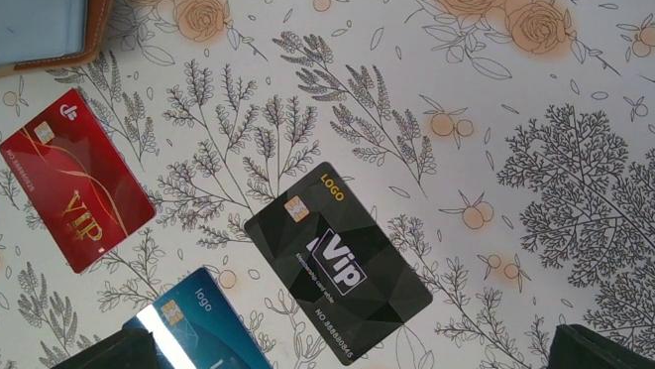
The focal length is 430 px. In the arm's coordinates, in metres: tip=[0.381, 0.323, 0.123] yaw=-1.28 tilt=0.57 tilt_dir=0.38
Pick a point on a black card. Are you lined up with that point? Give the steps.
Black card: pixel (359, 291)
Spot straight below the gripper: (373, 298)
Error right in the image ≈ -0.006 m
Error up in the image ≈ 0.004 m
Image right, in the arm's axes = (cos(yaw), sin(yaw)) = (cos(-1.28), sin(-1.28)) = (0.287, -0.958)
Image up, in the arm's axes = (-sin(yaw), cos(yaw)) = (0.958, 0.287)
Move = error right · image right + error up · image up = -0.006 · (0.287, -0.958) + 0.004 · (0.958, 0.287) = (0.002, 0.007) m
Goal = tip + move = (0.381, 0.323) + (0.002, 0.007) = (0.383, 0.330) m
Length of the move = √(0.002² + 0.007²) = 0.007 m
Lined up (within 0.02 m)? 0.007 < 0.02, so yes
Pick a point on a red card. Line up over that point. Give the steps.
Red card: pixel (90, 201)
Spot straight below the gripper: (373, 298)
Error right in the image ≈ -0.147 m
Error up in the image ≈ 0.048 m
Image right, in the arm's axes = (cos(yaw), sin(yaw)) = (cos(-1.28), sin(-1.28)) = (0.287, -0.958)
Image up, in the arm's axes = (-sin(yaw), cos(yaw)) = (0.958, 0.287)
Move = error right · image right + error up · image up = -0.147 · (0.287, -0.958) + 0.048 · (0.958, 0.287) = (0.004, 0.155) m
Goal = tip + move = (0.381, 0.323) + (0.004, 0.155) = (0.385, 0.478) m
Length of the move = √(0.004² + 0.155²) = 0.155 m
Lined up to begin with (within 0.02 m)? 0.155 ≥ 0.02, so no
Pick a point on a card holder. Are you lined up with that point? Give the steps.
Card holder: pixel (78, 35)
Spot straight below the gripper: (373, 298)
Error right in the image ≈ -0.148 m
Error up in the image ≈ 0.133 m
Image right, in the arm's axes = (cos(yaw), sin(yaw)) = (cos(-1.28), sin(-1.28)) = (0.287, -0.958)
Image up, in the arm's axes = (-sin(yaw), cos(yaw)) = (0.958, 0.287)
Move = error right · image right + error up · image up = -0.148 · (0.287, -0.958) + 0.133 · (0.958, 0.287) = (0.085, 0.180) m
Goal = tip + move = (0.381, 0.323) + (0.085, 0.180) = (0.466, 0.503) m
Length of the move = √(0.085² + 0.180²) = 0.199 m
Lined up (within 0.02 m)? 0.199 ≥ 0.02, so no
